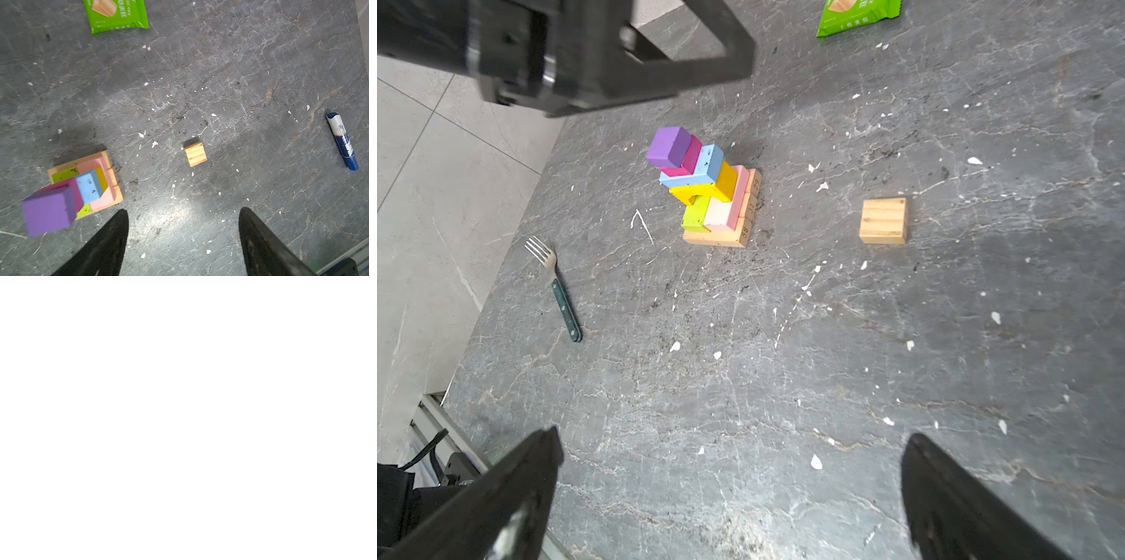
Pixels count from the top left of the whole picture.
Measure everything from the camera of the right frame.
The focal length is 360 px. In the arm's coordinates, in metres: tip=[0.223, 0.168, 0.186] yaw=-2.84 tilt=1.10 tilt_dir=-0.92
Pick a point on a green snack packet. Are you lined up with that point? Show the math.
Green snack packet: pixel (859, 1)
Going straight down, the gripper lands at: (883, 455)
Gap right in the picture: about 0.061 m, after correcting for the viewing angle (in raw pixels, the point is left of the landing spot)
Gap up in the picture: about 0.368 m
Picture right, in the arm's axes = (cos(yaw), sin(yaw)) = (cos(-2.84), sin(-2.84)) = (-0.955, -0.297)
Picture up, in the arm's axes = (-sin(yaw), cos(yaw)) = (0.297, -0.955)
Move = gap right * picture right + gap up * picture up = 0.061 * (-0.955, -0.297) + 0.368 * (0.297, -0.955) = (0.051, -0.370) m
New position = tip + move = (0.223, 0.168) + (0.051, -0.370) = (0.274, -0.202) m
Distance to move = sqrt(0.051^2 + (-0.370)^2) = 0.373 m
Lined up (within 0.02 m)? 0.373 >= 0.02, so no
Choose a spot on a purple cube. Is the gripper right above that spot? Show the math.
Purple cube: pixel (669, 145)
Going straight down, the gripper lands at: (883, 455)
Gap right in the picture: about -0.101 m
Gap up in the picture: about 0.210 m
Picture right, in the arm's axes = (cos(yaw), sin(yaw)) = (cos(-2.84), sin(-2.84)) = (-0.955, -0.297)
Picture up, in the arm's axes = (-sin(yaw), cos(yaw)) = (0.297, -0.955)
Move = gap right * picture right + gap up * picture up = -0.101 * (-0.955, -0.297) + 0.210 * (0.297, -0.955) = (0.159, -0.171) m
New position = tip + move = (0.223, 0.168) + (0.159, -0.171) = (0.382, -0.003) m
Distance to move = sqrt(0.159^2 + (-0.171)^2) = 0.233 m
Lined up (within 0.02 m)? 0.233 >= 0.02, so no
